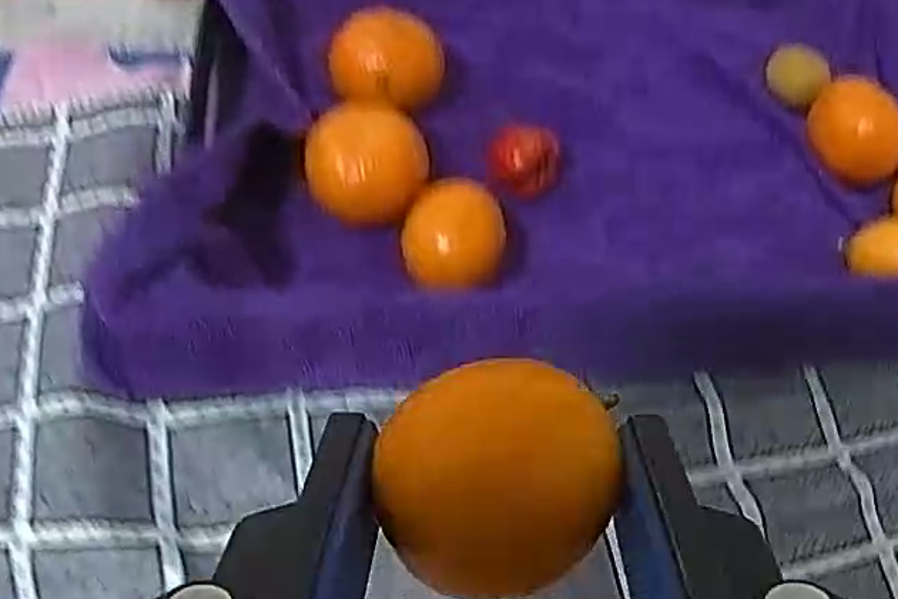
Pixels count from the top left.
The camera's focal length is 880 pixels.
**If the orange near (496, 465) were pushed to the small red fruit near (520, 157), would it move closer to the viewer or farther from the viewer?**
Farther

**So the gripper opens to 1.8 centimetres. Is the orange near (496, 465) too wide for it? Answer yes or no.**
Yes

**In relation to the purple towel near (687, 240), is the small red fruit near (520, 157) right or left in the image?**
Left

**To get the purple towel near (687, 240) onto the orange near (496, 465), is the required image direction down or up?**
Down

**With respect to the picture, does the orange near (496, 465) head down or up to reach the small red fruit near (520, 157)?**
Up

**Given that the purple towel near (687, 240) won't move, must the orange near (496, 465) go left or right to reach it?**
Right

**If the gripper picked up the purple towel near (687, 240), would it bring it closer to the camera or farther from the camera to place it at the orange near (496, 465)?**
Closer

